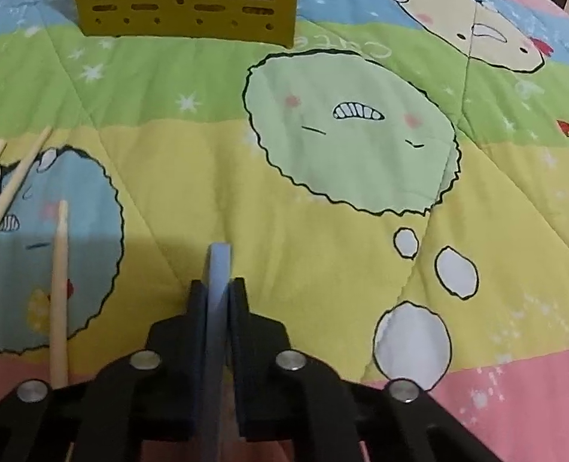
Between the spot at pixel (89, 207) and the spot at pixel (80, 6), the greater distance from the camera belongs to the spot at pixel (80, 6).
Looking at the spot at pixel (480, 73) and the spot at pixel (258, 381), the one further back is the spot at pixel (480, 73).
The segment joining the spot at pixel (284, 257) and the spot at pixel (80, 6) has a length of 21.8 cm.
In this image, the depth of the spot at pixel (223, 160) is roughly 15.4 cm.
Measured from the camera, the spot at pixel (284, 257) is 13.6 cm away.
